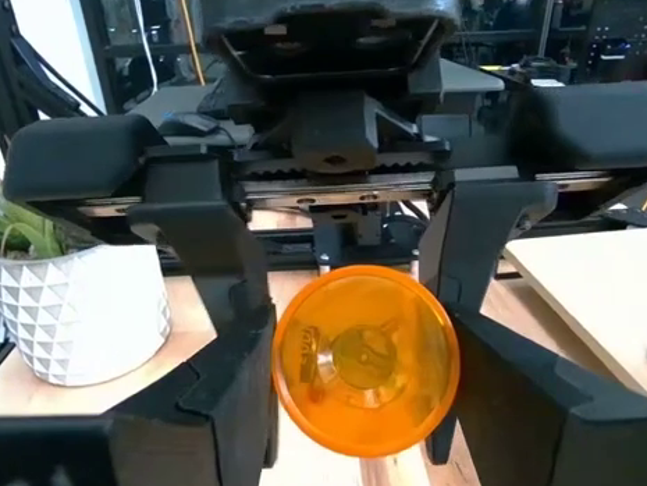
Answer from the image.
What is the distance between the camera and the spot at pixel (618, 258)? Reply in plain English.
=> The depth of the spot at pixel (618, 258) is 451 mm.
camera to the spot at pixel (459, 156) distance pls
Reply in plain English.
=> From where the picture was taken, the spot at pixel (459, 156) is about 132 mm away.
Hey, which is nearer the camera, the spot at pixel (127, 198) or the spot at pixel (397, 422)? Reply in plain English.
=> Between the spot at pixel (127, 198) and the spot at pixel (397, 422), the one closer to the camera is the spot at pixel (397, 422).
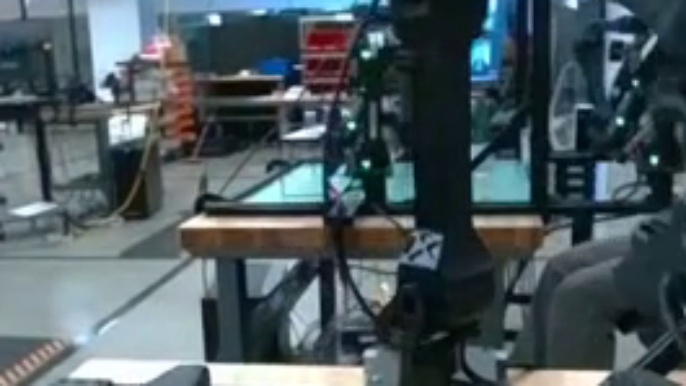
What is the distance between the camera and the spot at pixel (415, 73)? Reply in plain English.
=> The depth of the spot at pixel (415, 73) is 700 mm.
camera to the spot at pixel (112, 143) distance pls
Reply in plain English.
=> From where the picture was taken, the spot at pixel (112, 143) is about 5372 mm away.
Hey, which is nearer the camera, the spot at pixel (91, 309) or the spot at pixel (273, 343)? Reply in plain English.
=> Between the spot at pixel (91, 309) and the spot at pixel (273, 343), the one closer to the camera is the spot at pixel (273, 343).
